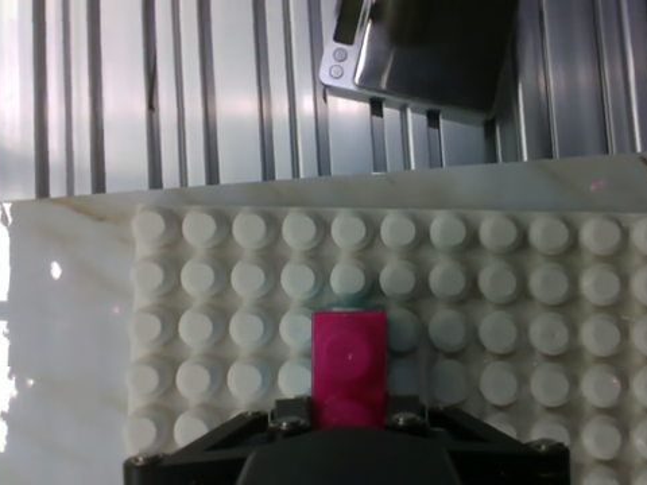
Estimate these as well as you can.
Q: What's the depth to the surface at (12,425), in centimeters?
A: 43.3 centimeters
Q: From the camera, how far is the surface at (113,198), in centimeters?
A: 43.9 centimeters
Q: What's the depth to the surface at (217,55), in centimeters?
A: 44.6 centimeters
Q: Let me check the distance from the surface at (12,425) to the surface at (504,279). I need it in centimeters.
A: 34.6 centimeters
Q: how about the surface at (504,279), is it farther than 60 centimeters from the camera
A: no
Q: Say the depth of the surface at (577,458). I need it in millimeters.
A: 379 millimeters
